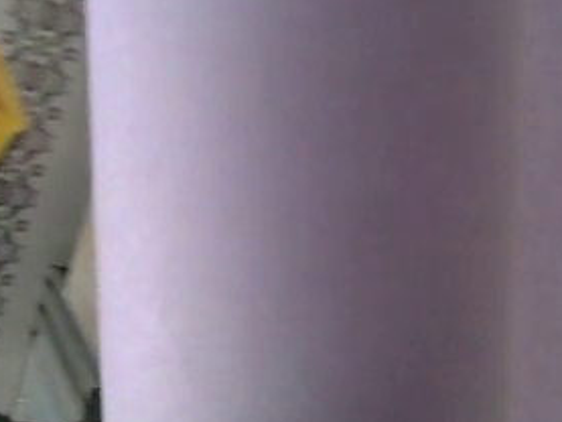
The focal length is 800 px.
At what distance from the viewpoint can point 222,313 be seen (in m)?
0.053

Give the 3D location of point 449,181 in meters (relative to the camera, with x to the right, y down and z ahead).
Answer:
(0.011, -0.002, 0.054)

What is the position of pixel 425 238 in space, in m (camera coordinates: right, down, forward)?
(0.010, 0.002, 0.054)

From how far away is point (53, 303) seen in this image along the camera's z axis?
798 millimetres

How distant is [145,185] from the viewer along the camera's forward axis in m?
0.055

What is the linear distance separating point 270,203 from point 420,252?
0.035ft

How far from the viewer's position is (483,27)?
0.054 m

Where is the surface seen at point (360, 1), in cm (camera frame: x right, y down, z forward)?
(0.5, -1.3, 5.1)

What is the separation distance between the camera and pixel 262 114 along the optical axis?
5.1 cm

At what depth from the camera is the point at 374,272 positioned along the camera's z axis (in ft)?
0.173

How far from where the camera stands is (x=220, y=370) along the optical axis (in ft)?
0.174

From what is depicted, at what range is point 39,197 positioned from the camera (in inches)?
31.08

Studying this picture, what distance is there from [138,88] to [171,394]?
21 millimetres

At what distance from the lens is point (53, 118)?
0.769m

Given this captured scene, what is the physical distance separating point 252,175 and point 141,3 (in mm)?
14
